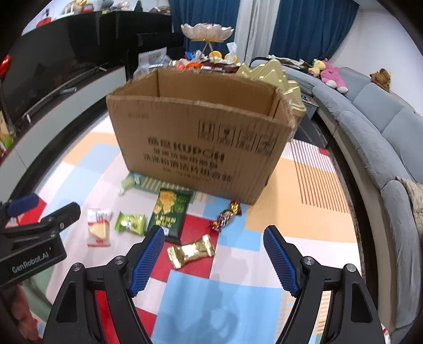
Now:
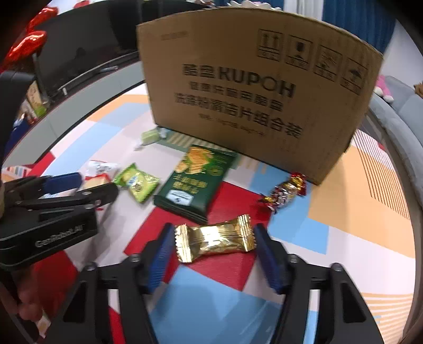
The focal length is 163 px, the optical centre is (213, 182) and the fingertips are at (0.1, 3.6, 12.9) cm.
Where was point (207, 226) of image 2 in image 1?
[183, 245]
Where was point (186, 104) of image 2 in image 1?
[152, 161]
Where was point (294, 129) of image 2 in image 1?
[227, 177]
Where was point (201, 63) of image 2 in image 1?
[160, 138]
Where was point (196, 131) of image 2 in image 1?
[161, 177]
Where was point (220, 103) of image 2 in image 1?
[176, 163]
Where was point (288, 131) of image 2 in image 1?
[223, 178]
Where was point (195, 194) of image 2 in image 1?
[170, 227]
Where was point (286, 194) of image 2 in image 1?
[225, 219]
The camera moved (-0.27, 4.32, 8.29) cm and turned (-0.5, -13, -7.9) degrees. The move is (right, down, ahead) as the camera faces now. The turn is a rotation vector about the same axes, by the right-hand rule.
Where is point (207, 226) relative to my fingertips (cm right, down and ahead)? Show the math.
In image 1: (183, 245)
Lens distortion: too large to triangulate
Depth ≈ 11.8 cm
Right of the camera = (x - centre x) × depth / focal length = (207 - 213) × 11.8 / 163 = -0.4 cm
Down from the camera = (y - centre y) × depth / focal length = (226 - 182) × 11.8 / 163 = 3.2 cm
From the fingertips = (right, down, depth) - fingertips = (-0.4, 3.2, 11.8) - (0.1, 3.6, 12.9) = (-0.5, -0.4, -1.1) cm
Between the fingers? yes
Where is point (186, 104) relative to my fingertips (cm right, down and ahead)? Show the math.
In image 1: (152, 161)
Lens distortion: too large to triangulate
Depth ≈ 16.3 cm
Right of the camera ≈ -3.0 cm
Down from the camera ≈ -8.6 cm
From the fingertips = (right, down, depth) - fingertips = (-3.0, -8.6, 16.3) - (0.1, 3.6, 12.9) = (-3.1, -12.2, 3.4) cm
Between the fingers? no
